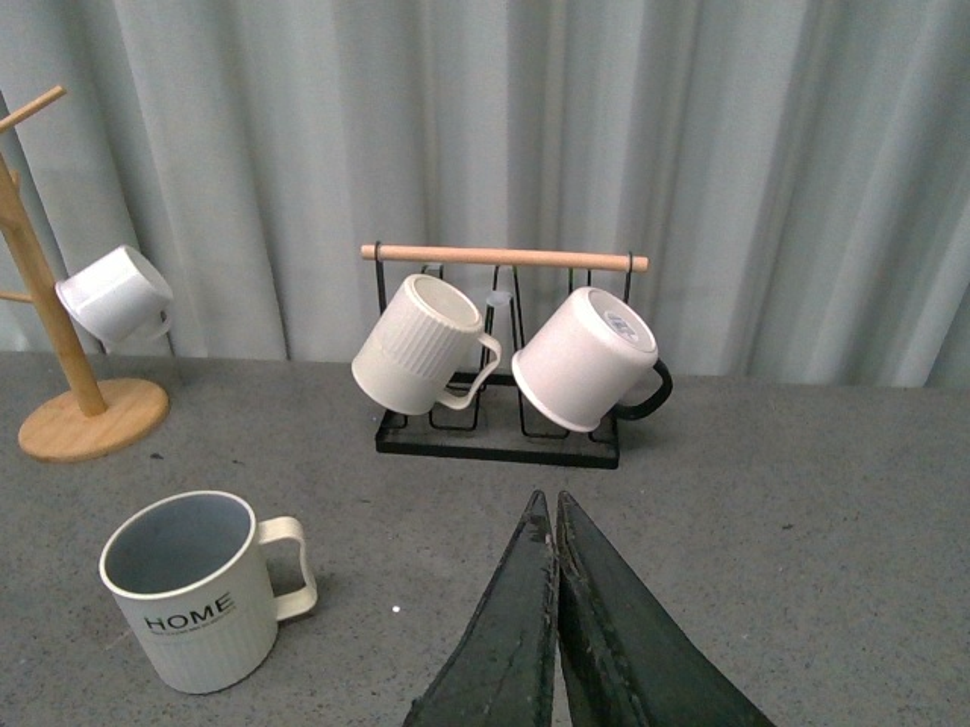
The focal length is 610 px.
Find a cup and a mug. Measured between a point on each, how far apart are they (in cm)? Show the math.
Cup: at (184, 567), depth ≈ 37.9 cm
Mug: at (591, 355), depth ≈ 45.8 cm
Gap in the image plane ≈ 30.4 cm
Depth gap = 45.8 − 37.9 = 7.9 cm
Straight-line distance = √(gap in the image plane² + depth gap²) = √(30.4² + 7.9²) = 31.4 cm
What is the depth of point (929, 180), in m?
0.588
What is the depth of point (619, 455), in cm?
54.2
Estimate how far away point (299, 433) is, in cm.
58.9
